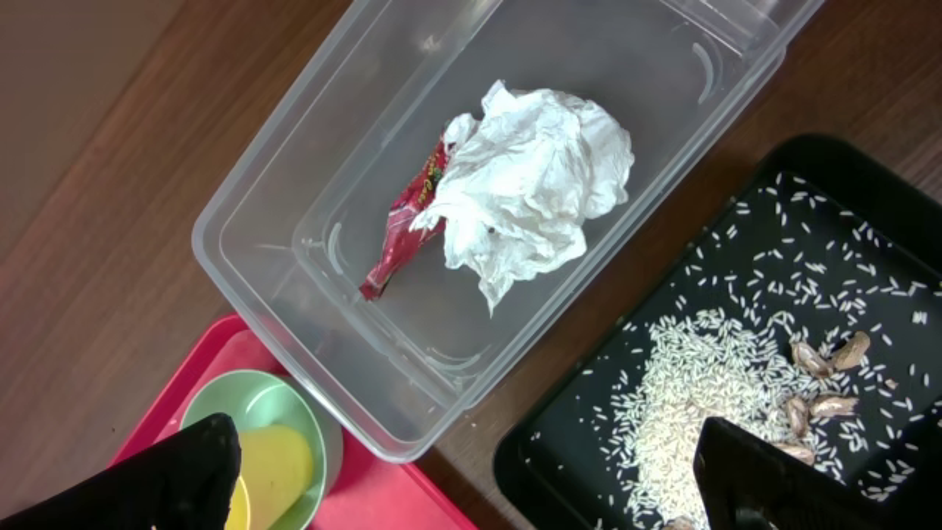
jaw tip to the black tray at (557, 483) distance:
0.251 m
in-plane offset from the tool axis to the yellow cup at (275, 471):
0.121 m left, 0.172 m down
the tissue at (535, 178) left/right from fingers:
0.040 m right
